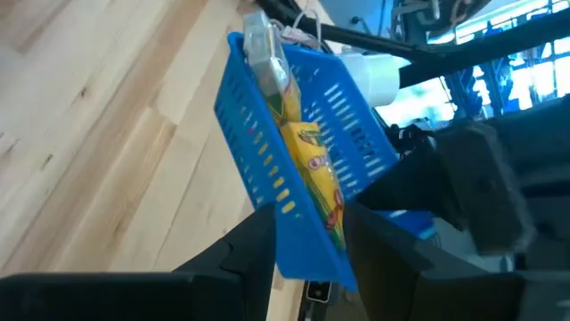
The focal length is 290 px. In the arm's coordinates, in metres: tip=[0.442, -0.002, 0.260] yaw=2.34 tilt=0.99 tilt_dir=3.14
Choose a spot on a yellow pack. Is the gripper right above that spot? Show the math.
Yellow pack: pixel (313, 174)
Spot straight below the gripper: (101, 236)
Offset right in the picture: about 0.052 m
Offset up in the picture: about 0.032 m
Picture right, in the arm's axes = (cos(yaw), sin(yaw)) = (cos(2.34), sin(2.34)) = (-0.696, 0.718)
Picture up, in the arm's axes = (-sin(yaw), cos(yaw)) = (-0.718, -0.696)
Move = offset right * picture right + offset up * picture up = 0.052 * (-0.696, 0.718) + 0.032 * (-0.718, -0.696) = (-0.059, 0.015) m
Goal = tip + move = (0.442, -0.002) + (-0.059, 0.015) = (0.383, 0.013) m
Distance to move = sqrt((-0.059)^2 + 0.015^2) = 0.061 m
Lined up (within 0.02 m)? 0.061 >= 0.02, so no
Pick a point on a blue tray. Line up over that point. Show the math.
Blue tray: pixel (305, 218)
Spot straight below the gripper: (101, 236)
Offset right in the picture: about 0.028 m
Offset up in the picture: about 0.003 m
Picture right, in the arm's axes = (cos(yaw), sin(yaw)) = (cos(2.34), sin(2.34)) = (-0.696, 0.718)
Picture up, in the arm's axes = (-sin(yaw), cos(yaw)) = (-0.718, -0.696)
Move = offset right * picture right + offset up * picture up = 0.028 * (-0.696, 0.718) + 0.003 * (-0.718, -0.696) = (-0.022, 0.018) m
Goal = tip + move = (0.442, -0.002) + (-0.022, 0.018) = (0.420, 0.016) m
Distance to move = sqrt((-0.022)^2 + 0.018^2) = 0.028 m
Already lined up (within 0.02 m)? 0.028 >= 0.02, so no
